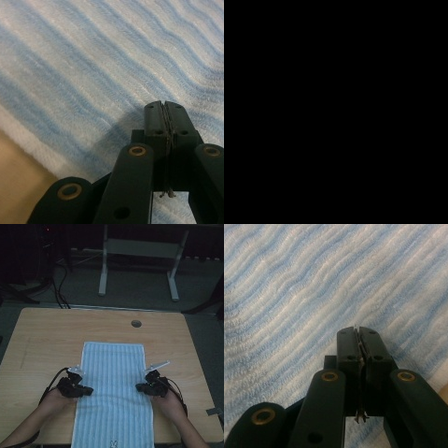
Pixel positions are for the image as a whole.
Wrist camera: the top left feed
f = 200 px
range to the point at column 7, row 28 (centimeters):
12
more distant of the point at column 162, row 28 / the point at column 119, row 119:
point at column 162, row 28
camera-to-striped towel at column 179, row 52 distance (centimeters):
14
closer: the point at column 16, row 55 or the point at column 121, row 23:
point at column 16, row 55
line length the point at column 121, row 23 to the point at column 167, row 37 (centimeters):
3
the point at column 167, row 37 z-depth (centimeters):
14
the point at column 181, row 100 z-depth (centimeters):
13
